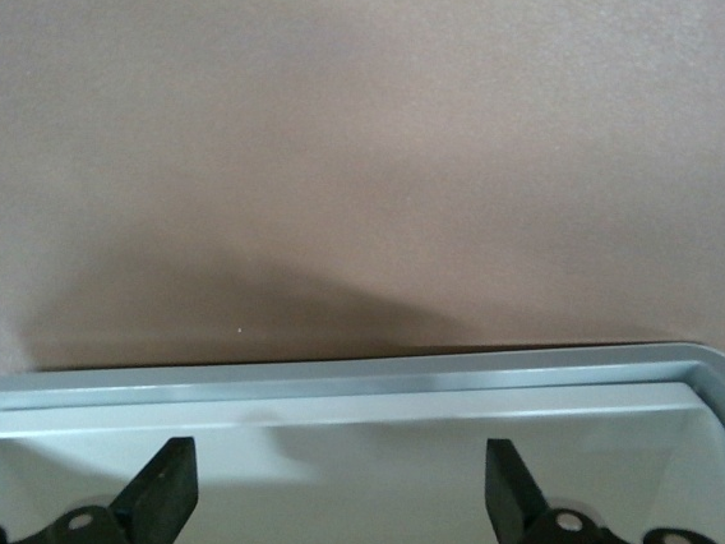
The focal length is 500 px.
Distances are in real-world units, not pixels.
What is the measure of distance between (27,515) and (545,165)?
0.223 meters

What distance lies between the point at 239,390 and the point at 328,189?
0.252 ft

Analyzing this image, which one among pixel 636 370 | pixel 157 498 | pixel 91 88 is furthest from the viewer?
pixel 636 370

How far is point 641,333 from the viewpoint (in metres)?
0.178

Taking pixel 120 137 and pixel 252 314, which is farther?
pixel 252 314

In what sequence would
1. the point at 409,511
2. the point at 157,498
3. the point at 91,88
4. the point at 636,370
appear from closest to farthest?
the point at 157,498 → the point at 91,88 → the point at 636,370 → the point at 409,511

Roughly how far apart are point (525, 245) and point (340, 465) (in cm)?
10.1

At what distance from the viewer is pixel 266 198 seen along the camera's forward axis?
0.160m

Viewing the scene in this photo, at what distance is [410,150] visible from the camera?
0.151 m

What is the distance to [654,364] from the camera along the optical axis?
16.8 cm

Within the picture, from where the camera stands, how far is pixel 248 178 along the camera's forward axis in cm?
15.7

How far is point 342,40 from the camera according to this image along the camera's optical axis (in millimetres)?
137

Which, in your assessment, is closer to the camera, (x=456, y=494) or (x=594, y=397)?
(x=594, y=397)

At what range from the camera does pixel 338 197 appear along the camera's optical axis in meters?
0.159

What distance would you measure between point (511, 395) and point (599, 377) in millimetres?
32

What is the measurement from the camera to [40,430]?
170 millimetres

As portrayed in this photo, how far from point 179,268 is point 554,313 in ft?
0.438

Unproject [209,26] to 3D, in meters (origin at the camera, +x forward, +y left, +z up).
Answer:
(0.137, 0.042, 0.067)

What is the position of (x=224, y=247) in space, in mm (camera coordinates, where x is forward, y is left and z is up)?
(168, 47, 8)

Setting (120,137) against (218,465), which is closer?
(120,137)

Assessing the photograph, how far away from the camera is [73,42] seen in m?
0.140

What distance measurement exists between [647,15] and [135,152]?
0.498ft

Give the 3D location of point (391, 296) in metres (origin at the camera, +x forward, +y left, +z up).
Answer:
(0.175, -0.010, -0.009)
